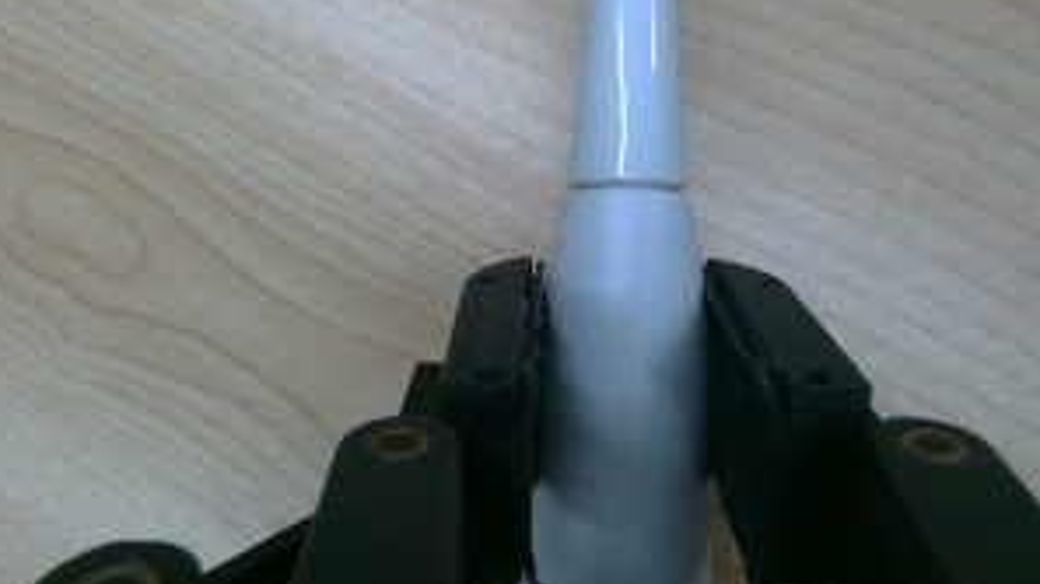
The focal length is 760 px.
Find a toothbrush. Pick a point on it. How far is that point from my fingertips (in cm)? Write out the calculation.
Where the fingertips would meet: at (611, 316), depth ≈ 11.2 cm
Toothbrush: at (618, 309), depth ≈ 8.7 cm
Forward = object depth - fingertip depth = 8.7 - 11.2 = -2.5 cm
Right of the fingertips ≈ -0.1 cm
Down from the fingertips ≈ -0.2 cm
Total distance = sqrt(forward^2 + right^2 + down^2) = sqrt((-2.5)^2 + (-0.1)^2 + (-0.2)^2) = 2.5 cm
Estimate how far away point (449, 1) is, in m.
0.12
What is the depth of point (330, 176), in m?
0.12
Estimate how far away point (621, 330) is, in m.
0.09
